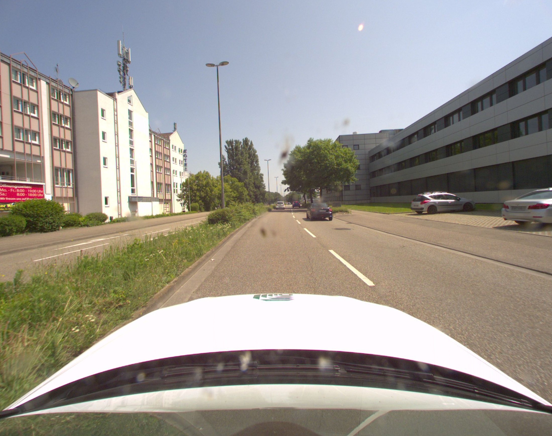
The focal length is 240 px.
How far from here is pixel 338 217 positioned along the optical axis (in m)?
21.4

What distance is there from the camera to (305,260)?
6.46 m

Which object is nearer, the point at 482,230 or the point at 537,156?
the point at 482,230

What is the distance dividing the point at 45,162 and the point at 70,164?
3160mm

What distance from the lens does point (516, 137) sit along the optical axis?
19.6 m

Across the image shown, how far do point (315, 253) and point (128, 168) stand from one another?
36.6 m

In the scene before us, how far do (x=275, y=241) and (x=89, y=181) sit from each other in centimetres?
3113

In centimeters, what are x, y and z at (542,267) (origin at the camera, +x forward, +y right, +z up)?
(525, 548, -99)

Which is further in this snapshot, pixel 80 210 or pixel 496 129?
pixel 80 210

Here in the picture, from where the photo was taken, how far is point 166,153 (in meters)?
52.1

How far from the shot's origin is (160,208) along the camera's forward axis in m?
50.5

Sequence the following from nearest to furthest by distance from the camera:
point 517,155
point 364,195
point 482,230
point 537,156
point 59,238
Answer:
point 482,230 → point 59,238 → point 537,156 → point 517,155 → point 364,195

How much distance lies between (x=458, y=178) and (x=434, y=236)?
72.4 feet

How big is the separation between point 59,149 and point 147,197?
534 inches

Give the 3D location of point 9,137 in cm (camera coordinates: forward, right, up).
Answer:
(2245, -2580, 767)

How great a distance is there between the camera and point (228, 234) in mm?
10490

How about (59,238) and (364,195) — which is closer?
(59,238)

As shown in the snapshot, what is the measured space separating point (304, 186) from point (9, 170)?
139 ft

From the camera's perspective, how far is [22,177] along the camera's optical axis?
26042 mm

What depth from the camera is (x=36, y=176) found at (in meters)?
25.9

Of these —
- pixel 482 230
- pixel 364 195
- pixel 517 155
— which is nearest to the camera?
pixel 482 230

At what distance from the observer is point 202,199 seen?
4962cm

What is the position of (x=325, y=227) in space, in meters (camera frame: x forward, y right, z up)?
(14.07, 2.82, -0.51)
